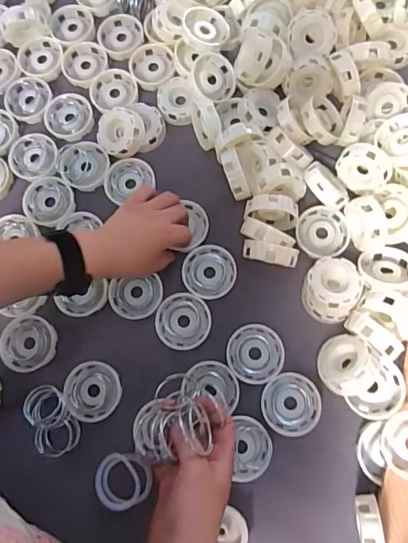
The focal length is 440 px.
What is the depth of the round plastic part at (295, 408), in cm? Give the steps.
Endpoints: (291, 372), (291, 437)
Actual size ≈ 7.1 cm
Size in pixels = 437 - 372 = 65 px
Distance from the camera = focal length · actual size / size in pixels = 440 · 7.1 / 65 = 48.1 cm
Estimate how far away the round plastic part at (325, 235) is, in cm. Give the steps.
Endpoints: (295, 233), (348, 233)
Actual size ≈ 6.3 cm
Size in pixels = 348 - 295 = 53 px
Distance from the camera = focal length · actual size / size in pixels = 440 · 6.3 / 53 = 52.3 cm
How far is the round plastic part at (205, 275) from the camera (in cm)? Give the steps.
Endpoints: (181, 272), (237, 272)
Actual size ≈ 6.6 cm
Size in pixels = 237 - 181 = 56 px
Distance from the camera = focal length · actual size / size in pixels = 440 · 6.6 / 56 = 51.9 cm
